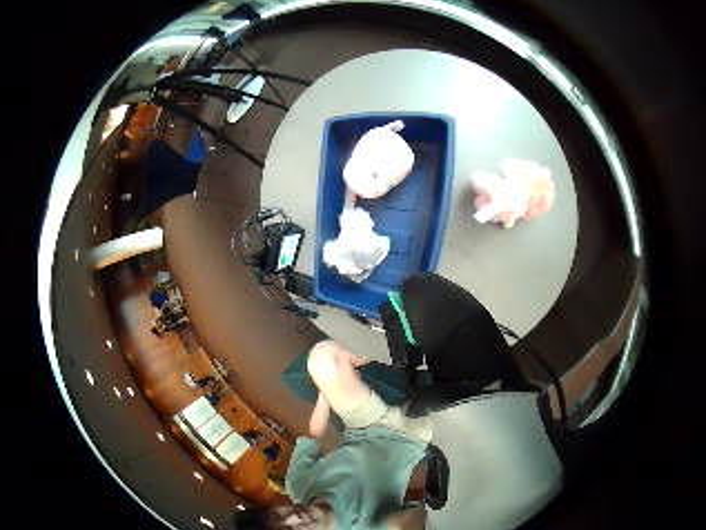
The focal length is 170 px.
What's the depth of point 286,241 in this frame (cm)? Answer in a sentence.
Seen from the camera, point 286,241 lies at a depth of 41.6 cm.
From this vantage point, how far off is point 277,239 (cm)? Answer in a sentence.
Relative to the camera, point 277,239 sits at a depth of 40.2 cm.
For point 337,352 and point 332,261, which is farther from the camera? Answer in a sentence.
Measured from the camera, the farther of point 337,352 and point 332,261 is point 337,352.
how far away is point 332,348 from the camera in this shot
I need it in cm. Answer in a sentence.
In camera coordinates, point 332,348 has a depth of 55.2 cm.
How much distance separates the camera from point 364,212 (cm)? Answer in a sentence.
Along the camera's viewing axis, point 364,212 is 38.6 cm out.
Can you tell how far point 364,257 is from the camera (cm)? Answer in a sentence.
The camera sees point 364,257 at a depth of 35.8 cm.
